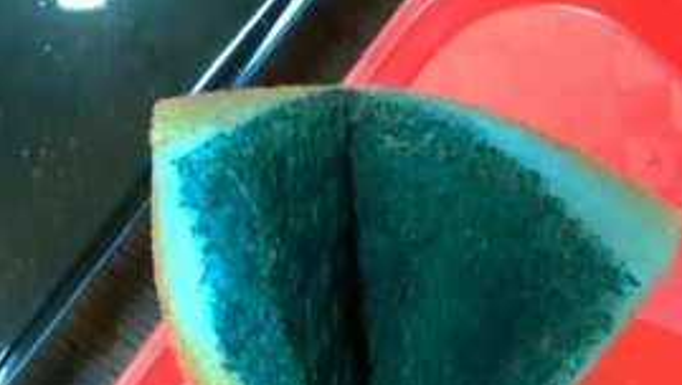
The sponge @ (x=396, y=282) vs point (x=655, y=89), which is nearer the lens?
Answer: the sponge @ (x=396, y=282)
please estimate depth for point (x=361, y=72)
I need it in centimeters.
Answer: around 18.4 cm
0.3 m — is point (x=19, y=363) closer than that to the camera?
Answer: yes
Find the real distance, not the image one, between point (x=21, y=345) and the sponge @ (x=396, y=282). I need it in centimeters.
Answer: around 15.2 cm
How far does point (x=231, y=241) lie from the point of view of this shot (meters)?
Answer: around 0.075 m
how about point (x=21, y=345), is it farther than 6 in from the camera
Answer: yes
